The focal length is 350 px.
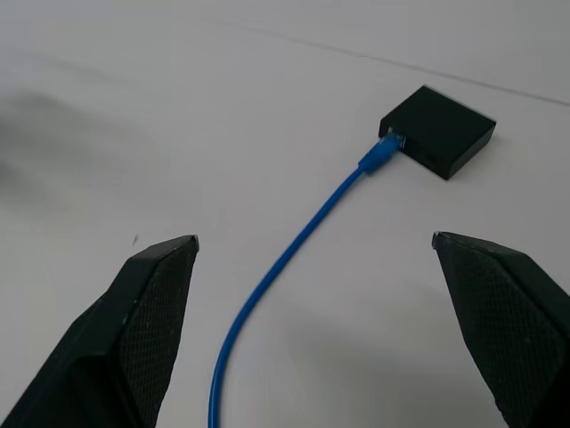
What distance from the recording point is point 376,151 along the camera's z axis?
0.718 feet

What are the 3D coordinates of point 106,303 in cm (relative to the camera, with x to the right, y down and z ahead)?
(-3.2, 1.7, 6.4)

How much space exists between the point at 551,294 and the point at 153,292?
0.076 meters

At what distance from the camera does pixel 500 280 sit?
2.82 inches

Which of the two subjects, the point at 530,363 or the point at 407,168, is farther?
the point at 407,168

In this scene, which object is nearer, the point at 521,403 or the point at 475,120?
the point at 521,403

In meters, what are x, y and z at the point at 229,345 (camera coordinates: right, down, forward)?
(-0.025, 0.066, 0.175)

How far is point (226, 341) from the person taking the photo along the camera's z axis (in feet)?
0.578

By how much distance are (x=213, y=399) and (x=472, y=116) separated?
0.218 meters

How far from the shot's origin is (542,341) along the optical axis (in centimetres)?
6.1

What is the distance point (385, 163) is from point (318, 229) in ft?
0.219

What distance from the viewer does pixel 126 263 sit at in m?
0.075

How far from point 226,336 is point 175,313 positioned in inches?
4.13

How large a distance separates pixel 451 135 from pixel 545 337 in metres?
0.179

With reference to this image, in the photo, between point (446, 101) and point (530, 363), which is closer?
point (530, 363)

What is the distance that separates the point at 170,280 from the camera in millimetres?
79

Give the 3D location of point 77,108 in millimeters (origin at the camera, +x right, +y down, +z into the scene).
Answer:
(-185, -96, 317)

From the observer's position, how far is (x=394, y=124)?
225 mm

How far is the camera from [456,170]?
22.2cm

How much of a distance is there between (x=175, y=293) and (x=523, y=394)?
0.243 ft

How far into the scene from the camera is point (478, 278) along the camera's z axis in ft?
0.261
